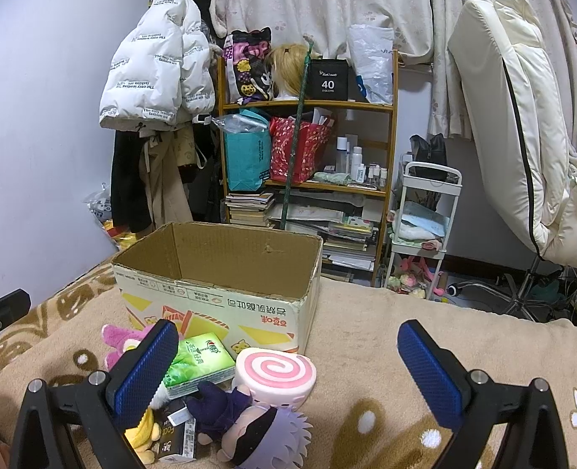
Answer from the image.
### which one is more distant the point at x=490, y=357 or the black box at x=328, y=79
The black box at x=328, y=79

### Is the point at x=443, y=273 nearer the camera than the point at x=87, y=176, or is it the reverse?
The point at x=87, y=176

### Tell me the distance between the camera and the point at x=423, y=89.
36.1 inches

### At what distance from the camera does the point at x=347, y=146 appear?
38.7 inches

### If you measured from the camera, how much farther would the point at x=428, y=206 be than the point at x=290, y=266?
22.4 inches

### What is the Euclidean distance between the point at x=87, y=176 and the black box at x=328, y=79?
44.9 inches

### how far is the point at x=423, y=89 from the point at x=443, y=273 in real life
34.8 inches

